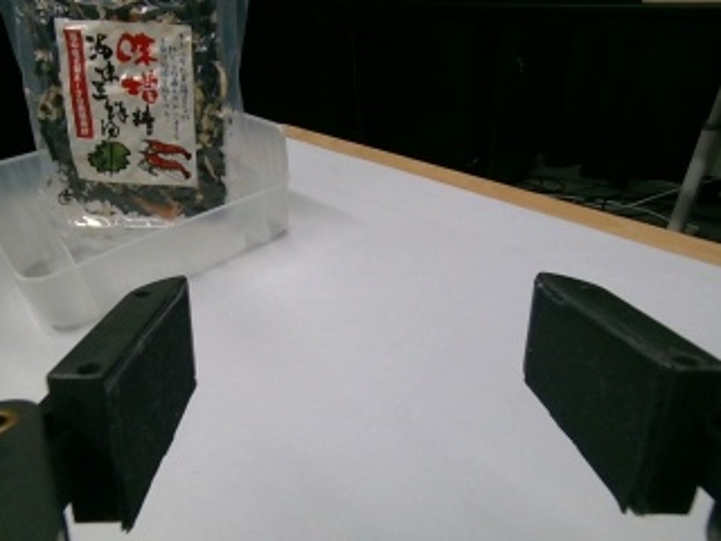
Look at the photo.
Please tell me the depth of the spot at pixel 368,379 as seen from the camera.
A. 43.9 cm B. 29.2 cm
B. 29.2 cm

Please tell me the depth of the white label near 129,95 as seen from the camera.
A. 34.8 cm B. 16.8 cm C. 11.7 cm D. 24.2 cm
A. 34.8 cm

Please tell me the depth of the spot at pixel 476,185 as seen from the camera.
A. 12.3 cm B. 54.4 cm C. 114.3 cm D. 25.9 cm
B. 54.4 cm

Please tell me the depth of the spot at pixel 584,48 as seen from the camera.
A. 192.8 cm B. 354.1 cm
A. 192.8 cm

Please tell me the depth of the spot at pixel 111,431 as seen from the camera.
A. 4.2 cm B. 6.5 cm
B. 6.5 cm

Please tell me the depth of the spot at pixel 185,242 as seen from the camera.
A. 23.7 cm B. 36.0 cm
B. 36.0 cm

